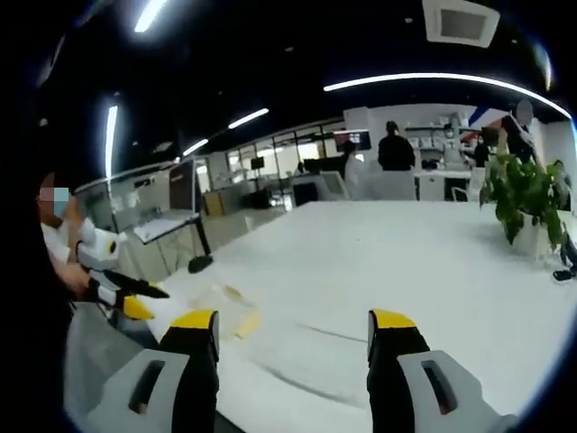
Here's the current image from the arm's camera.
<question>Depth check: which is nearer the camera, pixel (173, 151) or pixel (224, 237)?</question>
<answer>Pixel (224, 237), it seems.</answer>
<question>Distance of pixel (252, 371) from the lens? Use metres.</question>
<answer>0.22 m from the camera.</answer>
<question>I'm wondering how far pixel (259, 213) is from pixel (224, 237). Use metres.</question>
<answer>About 1.56 m.</answer>
